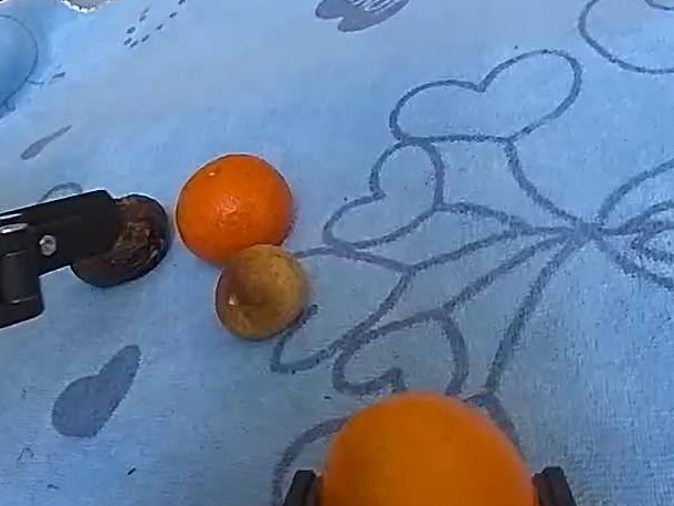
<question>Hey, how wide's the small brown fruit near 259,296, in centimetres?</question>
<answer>2.8cm</answer>
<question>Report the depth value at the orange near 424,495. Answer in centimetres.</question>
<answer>9.9cm</answer>
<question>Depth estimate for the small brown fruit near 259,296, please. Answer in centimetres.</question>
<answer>18.7cm</answer>
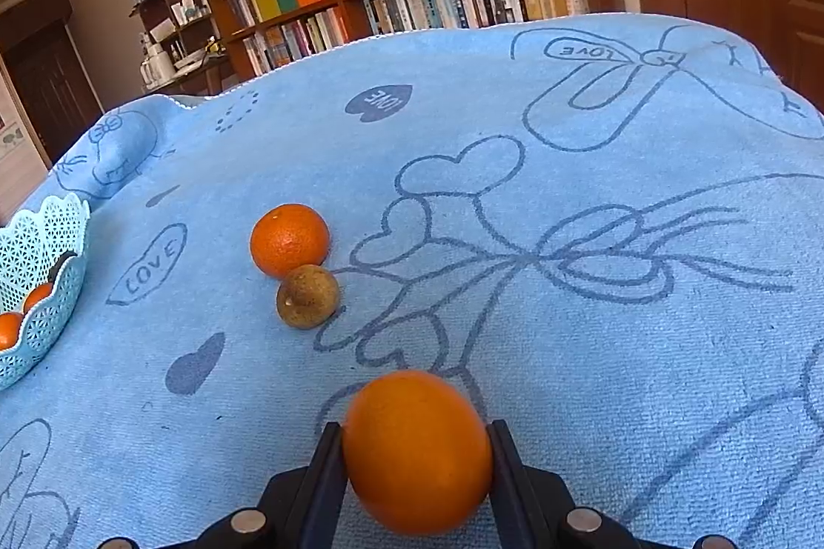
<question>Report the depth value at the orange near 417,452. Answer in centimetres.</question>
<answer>9.7cm</answer>
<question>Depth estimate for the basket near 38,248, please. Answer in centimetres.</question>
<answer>31.6cm</answer>
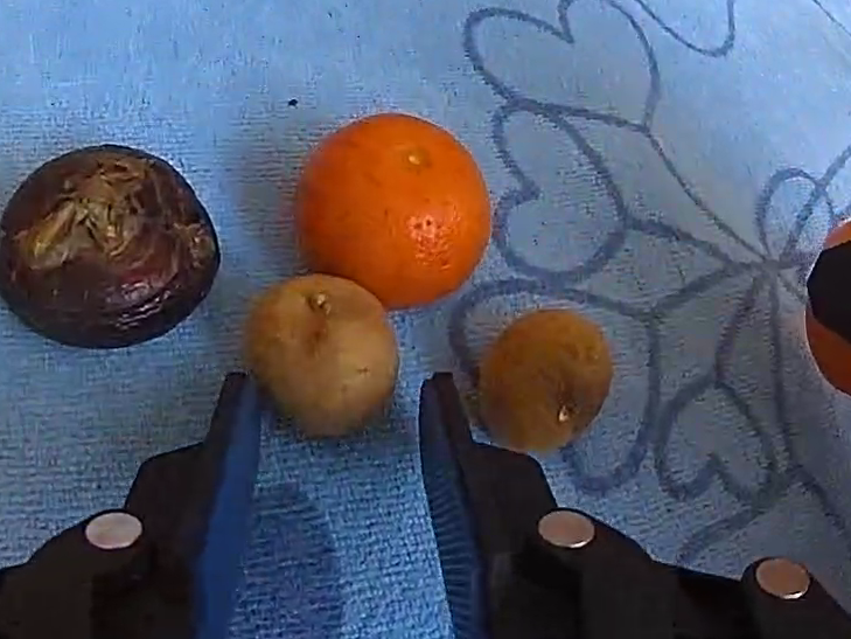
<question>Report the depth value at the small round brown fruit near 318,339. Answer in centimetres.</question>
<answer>11.5cm</answer>
